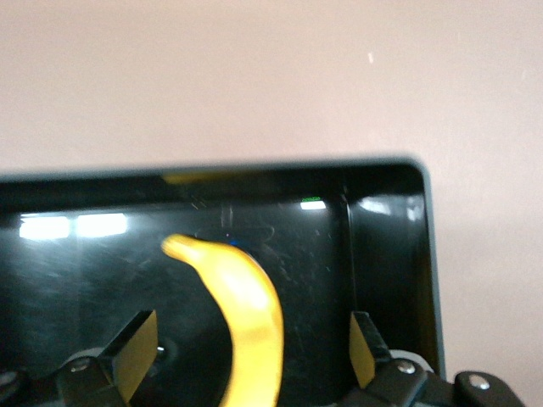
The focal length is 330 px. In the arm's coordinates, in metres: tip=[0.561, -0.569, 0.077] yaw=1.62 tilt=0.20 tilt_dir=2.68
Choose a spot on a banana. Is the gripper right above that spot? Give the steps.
Banana: at (242, 317)
Going straight down, the gripper lands at: (252, 318)
Offset right in the image: about -0.005 m
Offset up in the image: about 0.000 m
Image right, in the arm's axes = (cos(yaw), sin(yaw)) = (cos(1.62), sin(1.62)) = (-0.049, 0.999)
Image up, in the arm's axes = (-sin(yaw), cos(yaw)) = (-0.999, -0.049)
Move = offset right * image right + offset up * image up = -0.005 * (-0.049, 0.999) + 0.000 * (-0.999, -0.049) = (0.000, -0.005) m
New position = tip + move = (0.561, -0.569) + (0.000, -0.005) = (0.561, -0.574) m
Distance to move = sqrt(0.000^2 + (-0.005)^2) = 0.005 m
Lined up (within 0.02 m)? 0.005 < 0.02, so yes
